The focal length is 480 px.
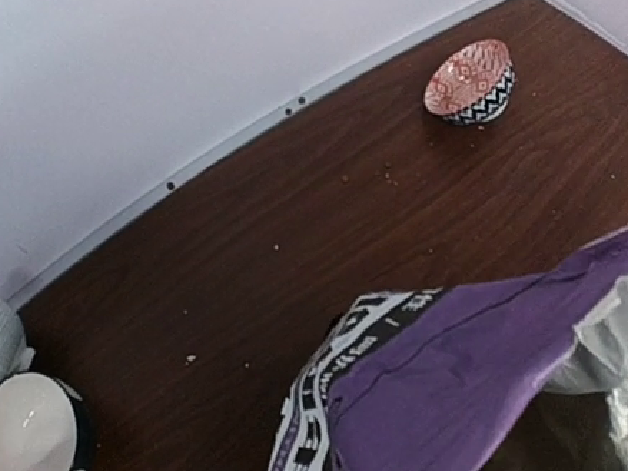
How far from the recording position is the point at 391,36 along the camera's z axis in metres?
0.64

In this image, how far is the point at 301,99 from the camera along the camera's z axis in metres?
0.60

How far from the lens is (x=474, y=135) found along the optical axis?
1.773 feet

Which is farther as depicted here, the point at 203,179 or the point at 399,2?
the point at 399,2

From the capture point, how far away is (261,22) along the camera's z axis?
0.49 m

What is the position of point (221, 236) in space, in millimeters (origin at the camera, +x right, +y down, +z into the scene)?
(-97, 1, 499)

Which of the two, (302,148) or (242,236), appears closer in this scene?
(242,236)

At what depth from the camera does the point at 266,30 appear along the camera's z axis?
0.50 meters

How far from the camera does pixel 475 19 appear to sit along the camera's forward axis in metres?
0.66

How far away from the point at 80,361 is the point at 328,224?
294 mm

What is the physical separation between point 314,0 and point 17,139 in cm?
34.9

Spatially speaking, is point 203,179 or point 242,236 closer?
point 242,236

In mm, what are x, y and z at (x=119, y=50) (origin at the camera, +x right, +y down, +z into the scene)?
(-185, -172, 407)

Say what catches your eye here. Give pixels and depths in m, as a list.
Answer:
- white cup [32, 434]: 0.378 m
- red-and-black patterned bowl [471, 82]: 0.536 m

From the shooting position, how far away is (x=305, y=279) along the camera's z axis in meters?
0.47

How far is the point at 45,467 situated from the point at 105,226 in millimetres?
277

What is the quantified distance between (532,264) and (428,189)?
137 millimetres

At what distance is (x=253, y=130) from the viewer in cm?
57.7
